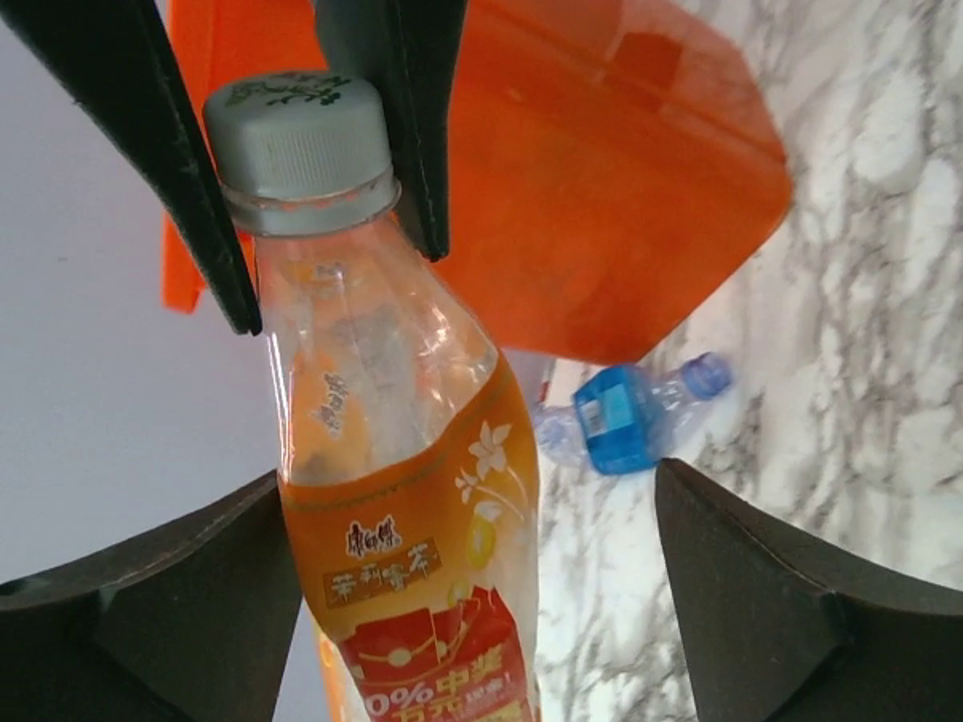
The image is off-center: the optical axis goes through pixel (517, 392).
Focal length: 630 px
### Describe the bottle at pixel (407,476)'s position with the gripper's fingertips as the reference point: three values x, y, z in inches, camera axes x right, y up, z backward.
-0.5, 0.2, 1.6

